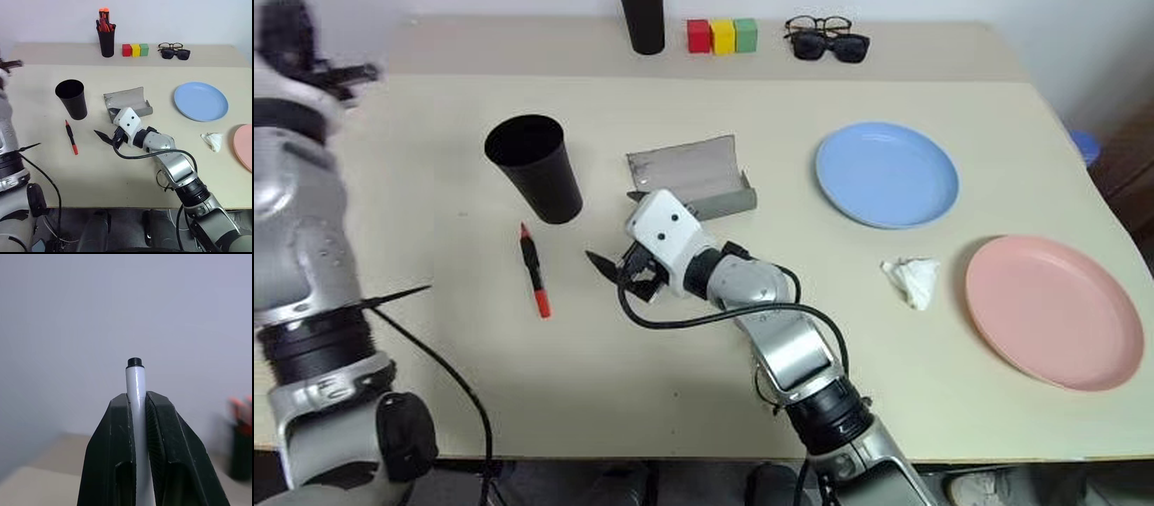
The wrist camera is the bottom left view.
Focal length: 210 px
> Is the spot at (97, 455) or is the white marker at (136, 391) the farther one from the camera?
The more distant is the white marker at (136, 391).
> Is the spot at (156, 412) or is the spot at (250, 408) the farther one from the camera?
The more distant is the spot at (250, 408).
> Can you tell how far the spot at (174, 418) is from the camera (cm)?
Around 7.2 centimetres.
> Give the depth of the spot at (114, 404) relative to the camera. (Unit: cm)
8.2 centimetres, roughly.
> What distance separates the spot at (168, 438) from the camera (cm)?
Estimated at 6.4 centimetres.
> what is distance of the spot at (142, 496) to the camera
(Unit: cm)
Roughly 8.2 centimetres.
